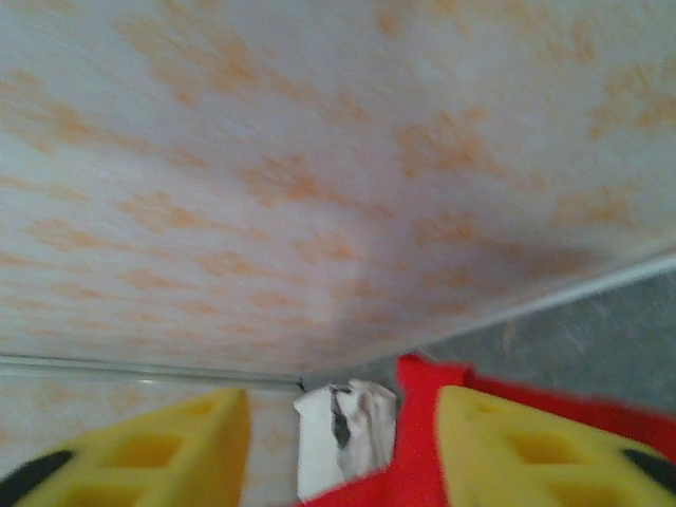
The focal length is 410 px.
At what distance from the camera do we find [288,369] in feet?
2.761

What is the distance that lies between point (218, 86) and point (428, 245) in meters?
0.197

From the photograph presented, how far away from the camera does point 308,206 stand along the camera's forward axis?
0.268 meters

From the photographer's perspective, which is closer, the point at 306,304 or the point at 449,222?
the point at 449,222

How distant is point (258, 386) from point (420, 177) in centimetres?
76.4

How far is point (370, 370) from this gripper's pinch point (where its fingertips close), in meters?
0.576

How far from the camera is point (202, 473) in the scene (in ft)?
0.214

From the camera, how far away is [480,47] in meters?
0.159

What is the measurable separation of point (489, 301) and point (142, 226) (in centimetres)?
33.5

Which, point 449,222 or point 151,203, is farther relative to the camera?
point 449,222

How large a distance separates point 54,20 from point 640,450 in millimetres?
209

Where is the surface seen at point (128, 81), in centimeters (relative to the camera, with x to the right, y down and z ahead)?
(-9.2, -7.2, 17.6)

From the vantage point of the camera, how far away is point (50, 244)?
321 millimetres

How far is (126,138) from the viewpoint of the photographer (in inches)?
8.23

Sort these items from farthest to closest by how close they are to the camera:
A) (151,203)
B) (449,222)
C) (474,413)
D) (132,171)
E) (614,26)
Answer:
(449,222) → (151,203) → (132,171) → (614,26) → (474,413)

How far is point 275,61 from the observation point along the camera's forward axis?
16.6 centimetres

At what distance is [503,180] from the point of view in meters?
0.239

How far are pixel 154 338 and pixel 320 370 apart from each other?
326 mm

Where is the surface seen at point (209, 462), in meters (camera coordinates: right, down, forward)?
(-0.022, 0.035, 0.068)

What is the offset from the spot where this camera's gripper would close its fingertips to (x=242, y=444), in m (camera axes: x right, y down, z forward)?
(-0.022, 0.007, -0.005)

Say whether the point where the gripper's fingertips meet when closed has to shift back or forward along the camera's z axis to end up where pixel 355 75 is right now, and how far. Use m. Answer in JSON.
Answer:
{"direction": "forward", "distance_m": 0.079}

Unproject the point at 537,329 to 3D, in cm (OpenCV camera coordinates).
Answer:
(18.7, 7.6, 39.3)

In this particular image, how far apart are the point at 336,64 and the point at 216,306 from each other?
0.360 m

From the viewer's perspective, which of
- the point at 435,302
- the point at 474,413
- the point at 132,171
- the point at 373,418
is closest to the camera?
the point at 474,413

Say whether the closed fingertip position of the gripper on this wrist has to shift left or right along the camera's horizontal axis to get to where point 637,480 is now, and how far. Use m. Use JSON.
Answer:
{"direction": "right", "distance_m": 0.040}

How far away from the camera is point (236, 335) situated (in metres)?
0.589
